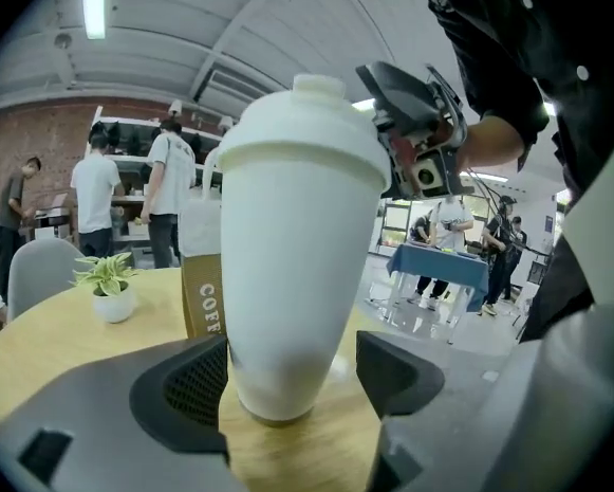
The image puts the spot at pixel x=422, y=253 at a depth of 4.4 feet.
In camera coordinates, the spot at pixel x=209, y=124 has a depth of 6.4 feet.
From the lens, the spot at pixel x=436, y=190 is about 0.4 feet away.
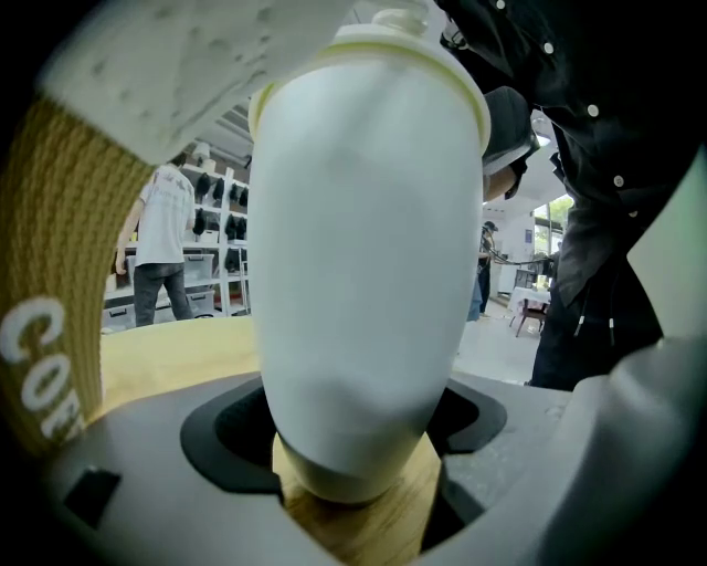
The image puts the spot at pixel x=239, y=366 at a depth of 0.6 feet.
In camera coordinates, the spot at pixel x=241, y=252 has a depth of 6.4 feet.
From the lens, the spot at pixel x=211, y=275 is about 5.2 feet away.
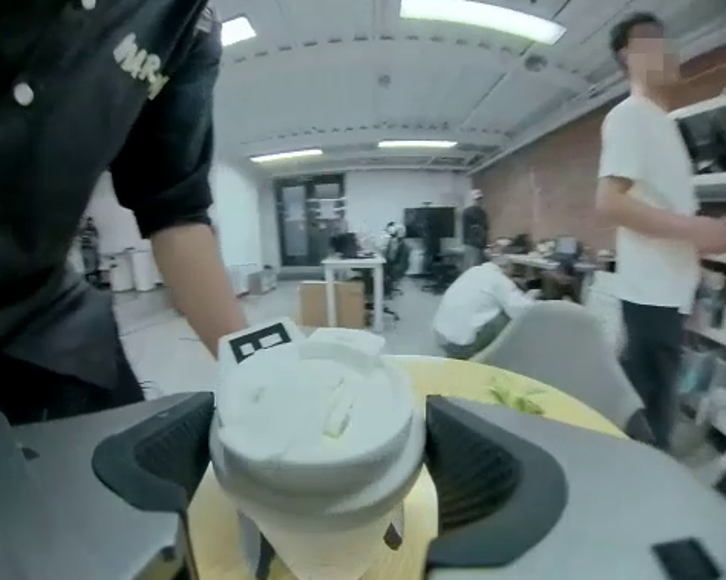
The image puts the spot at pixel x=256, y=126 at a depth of 9.1 feet.
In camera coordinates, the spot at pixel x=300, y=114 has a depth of 8.5 feet.
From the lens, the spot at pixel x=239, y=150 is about 11.0 feet away.
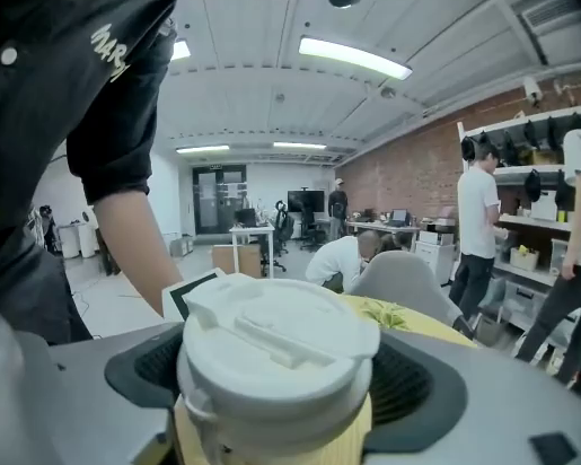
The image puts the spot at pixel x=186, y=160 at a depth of 14.7 feet.
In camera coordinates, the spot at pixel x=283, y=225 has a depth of 8.8 feet.
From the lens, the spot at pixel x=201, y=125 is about 9.8 feet away.
